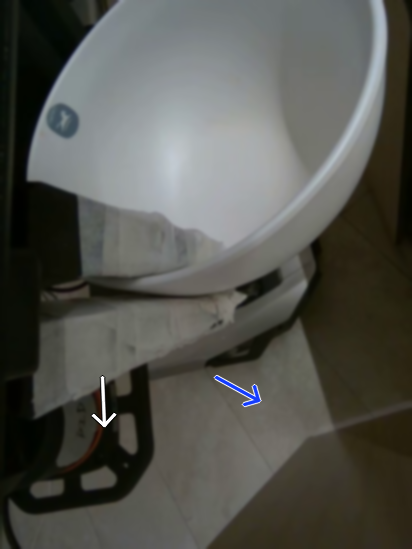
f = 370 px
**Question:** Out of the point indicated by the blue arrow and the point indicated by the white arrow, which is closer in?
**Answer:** The nearer one is the point indicated by the white arrow.

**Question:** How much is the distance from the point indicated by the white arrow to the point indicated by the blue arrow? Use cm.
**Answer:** Roughly 88.2 cm.

